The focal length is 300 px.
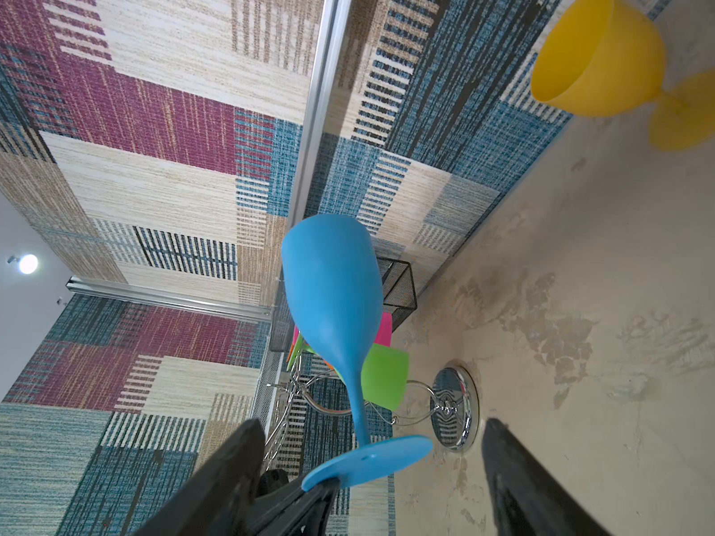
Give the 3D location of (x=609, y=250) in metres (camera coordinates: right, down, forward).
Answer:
(0.308, -0.020, 0.354)

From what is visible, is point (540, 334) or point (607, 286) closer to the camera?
point (607, 286)

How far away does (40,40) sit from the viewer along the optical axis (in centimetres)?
41.7

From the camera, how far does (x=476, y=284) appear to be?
0.61 metres

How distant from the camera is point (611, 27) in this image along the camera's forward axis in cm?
22.4

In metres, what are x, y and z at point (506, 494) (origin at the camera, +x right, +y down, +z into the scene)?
(0.038, 0.055, 0.077)

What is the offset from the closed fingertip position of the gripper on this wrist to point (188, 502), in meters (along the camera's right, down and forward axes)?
(-0.038, -0.004, -0.030)

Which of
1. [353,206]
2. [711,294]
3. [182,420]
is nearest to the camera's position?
[711,294]

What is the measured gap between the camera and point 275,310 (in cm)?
90.9

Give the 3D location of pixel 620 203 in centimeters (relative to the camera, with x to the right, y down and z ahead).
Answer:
(32.0, -7.4, 35.2)

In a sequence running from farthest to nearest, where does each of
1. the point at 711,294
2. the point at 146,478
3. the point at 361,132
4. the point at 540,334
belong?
the point at 146,478, the point at 361,132, the point at 540,334, the point at 711,294

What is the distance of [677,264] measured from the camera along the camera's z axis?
28.8cm

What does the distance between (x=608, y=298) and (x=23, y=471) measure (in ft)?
3.67

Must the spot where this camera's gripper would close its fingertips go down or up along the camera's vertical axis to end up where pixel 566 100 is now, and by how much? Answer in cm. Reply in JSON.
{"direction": "up", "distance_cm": 19.2}

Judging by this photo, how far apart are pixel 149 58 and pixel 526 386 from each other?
0.70m

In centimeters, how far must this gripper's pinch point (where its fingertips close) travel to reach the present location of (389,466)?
11.1

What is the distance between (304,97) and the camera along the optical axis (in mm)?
475

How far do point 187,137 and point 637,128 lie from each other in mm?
656

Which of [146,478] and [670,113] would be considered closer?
[670,113]

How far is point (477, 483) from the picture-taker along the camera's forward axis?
498mm

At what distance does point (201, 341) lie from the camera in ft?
3.01

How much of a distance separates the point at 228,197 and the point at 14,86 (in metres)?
0.31

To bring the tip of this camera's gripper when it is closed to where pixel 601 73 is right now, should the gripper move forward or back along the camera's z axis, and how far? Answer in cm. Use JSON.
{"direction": "forward", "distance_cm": 14.4}

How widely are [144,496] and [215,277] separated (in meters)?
0.49

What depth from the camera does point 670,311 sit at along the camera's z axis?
0.29 meters

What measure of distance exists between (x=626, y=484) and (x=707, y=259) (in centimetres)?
22.2

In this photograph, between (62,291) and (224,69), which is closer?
(224,69)
